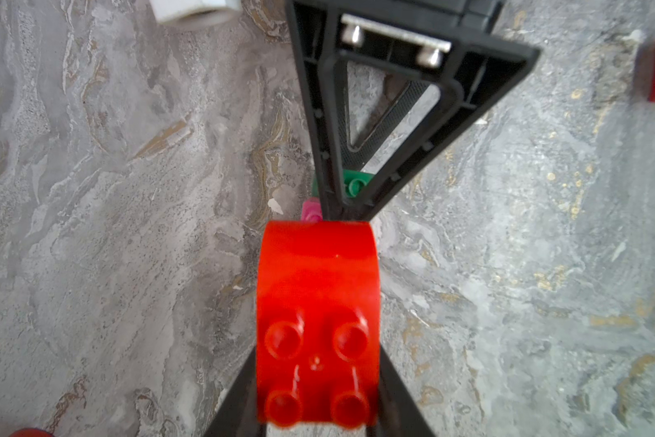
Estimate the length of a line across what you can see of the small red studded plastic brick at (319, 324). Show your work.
Actual size: about 3.1 cm
Edge pixels: (257, 323), (379, 325)
Size in the image = sqrt((379 - 257)^2 + (325 - 323)^2) = 122 px
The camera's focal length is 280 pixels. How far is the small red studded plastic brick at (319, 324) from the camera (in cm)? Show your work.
Distance = focal length * actual size / size in the image = 280 * 3.1 / 122 = 7.1 cm
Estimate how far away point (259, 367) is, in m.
0.07
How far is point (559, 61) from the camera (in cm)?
15.9
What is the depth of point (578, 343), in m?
0.17
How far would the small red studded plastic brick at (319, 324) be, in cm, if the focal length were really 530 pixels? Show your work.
Distance = focal length * actual size / size in the image = 530 * 3.1 / 122 = 13.5 cm
